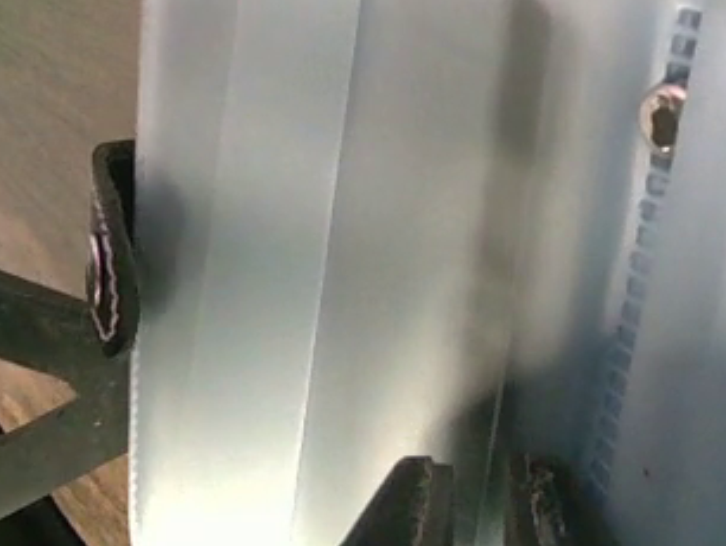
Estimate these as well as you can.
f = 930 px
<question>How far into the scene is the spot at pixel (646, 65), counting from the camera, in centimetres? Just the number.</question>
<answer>7.3</answer>
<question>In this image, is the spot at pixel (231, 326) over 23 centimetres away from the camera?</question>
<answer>No.</answer>
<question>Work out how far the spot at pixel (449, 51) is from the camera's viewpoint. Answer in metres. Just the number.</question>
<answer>0.086</answer>
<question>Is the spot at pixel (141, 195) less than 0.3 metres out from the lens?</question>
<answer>Yes.</answer>
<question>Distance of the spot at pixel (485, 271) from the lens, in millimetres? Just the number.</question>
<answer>88</answer>
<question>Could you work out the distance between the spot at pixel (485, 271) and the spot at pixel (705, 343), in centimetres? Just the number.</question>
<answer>2.4</answer>
